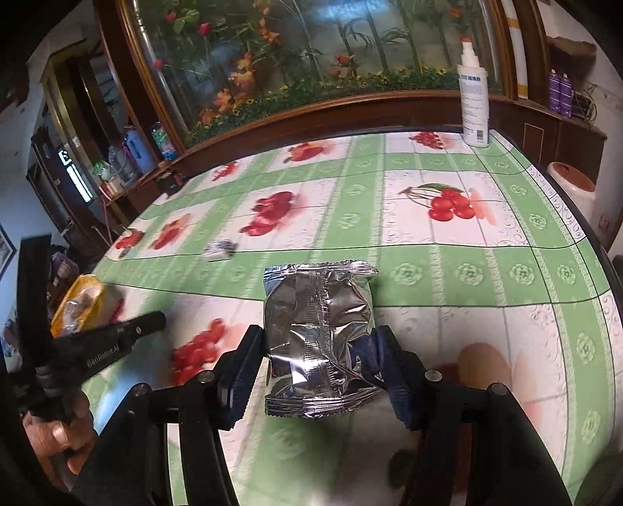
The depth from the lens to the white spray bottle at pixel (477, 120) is 25 cm.
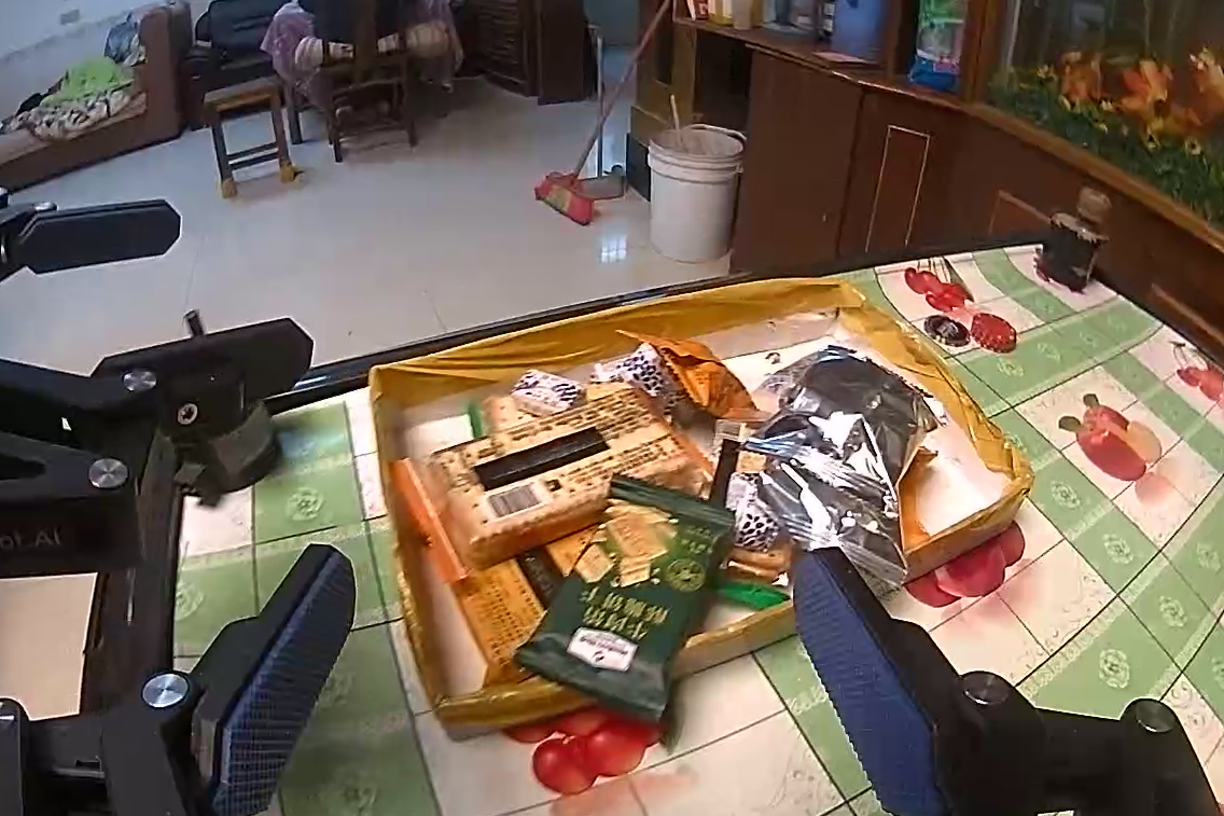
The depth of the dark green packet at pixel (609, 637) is 21 cm.
